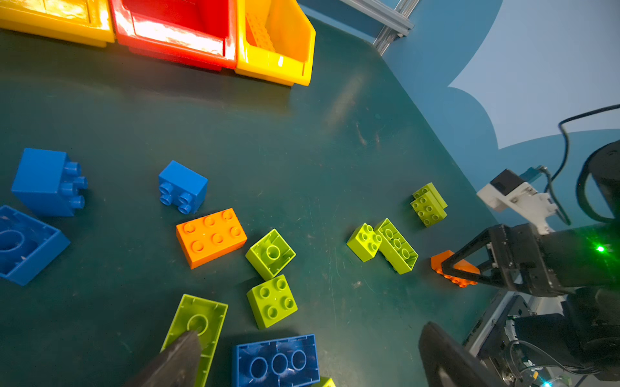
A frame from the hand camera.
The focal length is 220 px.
<question>Which gripper side, left or right, should face away from the small blue brick at pixel column 181, row 183 for a sideways push, as the camera sees it?
A) left
B) right</question>
<answer>B</answer>
<question>Would a gripper nudging the red container at pixel column 184, row 31 straight to the image's vertical midline push it left or right?
A) right
B) left</question>
<answer>A</answer>
<question>The red container at pixel column 184, row 31 never gets reached by a sideways scan starting at the image centre if the scan goes which way, right or left?
A) left
B) right</question>
<answer>B</answer>
<question>Someone directly in front of the camera, looking back at it, wants to face the small blue brick at pixel column 181, row 183. Should they turn left or right?
A) right
B) left</question>
<answer>A</answer>
